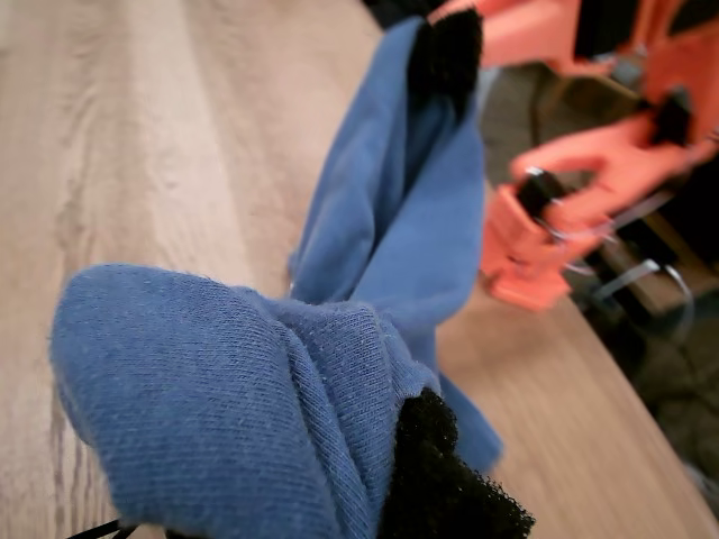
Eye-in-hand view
Compare the spot at pixel column 41, row 245 with the spot at pixel column 46, row 481: which one is closer to the camera?

the spot at pixel column 46, row 481

For the spot at pixel column 364, row 18 and the spot at pixel column 276, row 36, which is farther from the camera?

the spot at pixel column 364, row 18

What's the range from the camera to the spot at pixel column 160, row 136?

16.2 inches

